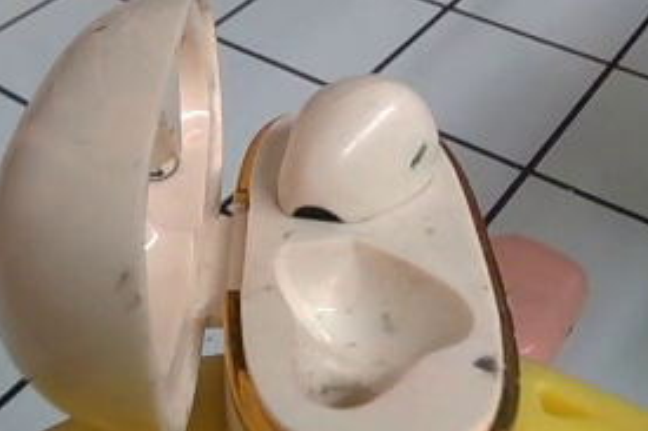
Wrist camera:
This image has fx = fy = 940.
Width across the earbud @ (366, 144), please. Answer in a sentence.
The real width of the earbud @ (366, 144) is roughly 1.5 centimeters.
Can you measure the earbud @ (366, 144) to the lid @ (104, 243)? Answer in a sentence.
From the earbud @ (366, 144) to the lid @ (104, 243) it is 3.3 centimeters.
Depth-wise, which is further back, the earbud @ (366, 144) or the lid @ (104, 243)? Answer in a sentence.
Between the earbud @ (366, 144) and the lid @ (104, 243), the one lying at greater depth is the earbud.
